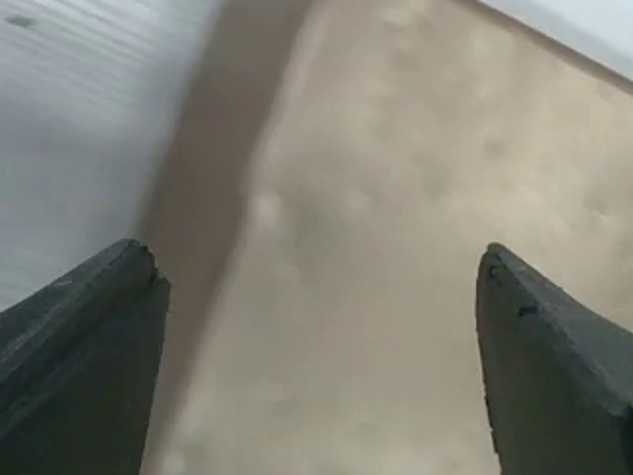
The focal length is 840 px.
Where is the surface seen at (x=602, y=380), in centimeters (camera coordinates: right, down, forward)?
(2.9, 1.4, 8.5)

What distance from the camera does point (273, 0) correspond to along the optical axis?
0.20m

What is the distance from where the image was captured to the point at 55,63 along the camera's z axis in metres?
0.21

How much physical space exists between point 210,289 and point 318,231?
0.03m

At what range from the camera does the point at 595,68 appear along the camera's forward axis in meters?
0.22

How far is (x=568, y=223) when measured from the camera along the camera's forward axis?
0.730ft

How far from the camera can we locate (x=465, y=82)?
0.646ft

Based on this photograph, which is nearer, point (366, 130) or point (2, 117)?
point (366, 130)

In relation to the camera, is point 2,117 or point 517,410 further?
point 2,117

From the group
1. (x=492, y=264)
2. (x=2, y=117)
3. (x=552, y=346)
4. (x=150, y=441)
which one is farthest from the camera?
(x=2, y=117)

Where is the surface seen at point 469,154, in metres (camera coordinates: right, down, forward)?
(0.037, -0.020, 0.202)

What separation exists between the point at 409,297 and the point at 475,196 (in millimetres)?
30

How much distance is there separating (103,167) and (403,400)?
0.10 m

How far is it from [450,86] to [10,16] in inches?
4.36

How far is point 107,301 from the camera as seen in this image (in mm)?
118

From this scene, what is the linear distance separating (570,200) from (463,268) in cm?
3.8

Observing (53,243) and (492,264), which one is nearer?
(492,264)

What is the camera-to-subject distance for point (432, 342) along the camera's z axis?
0.684 feet

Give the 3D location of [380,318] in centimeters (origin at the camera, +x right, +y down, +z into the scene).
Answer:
(1.5, 1.9, 19.9)

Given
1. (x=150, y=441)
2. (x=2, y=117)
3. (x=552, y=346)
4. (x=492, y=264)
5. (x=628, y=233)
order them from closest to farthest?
(x=552, y=346) < (x=492, y=264) < (x=150, y=441) < (x=2, y=117) < (x=628, y=233)

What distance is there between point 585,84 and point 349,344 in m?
0.09

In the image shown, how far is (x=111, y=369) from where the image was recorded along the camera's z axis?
4.78 inches

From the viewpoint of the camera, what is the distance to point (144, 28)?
0.22 m
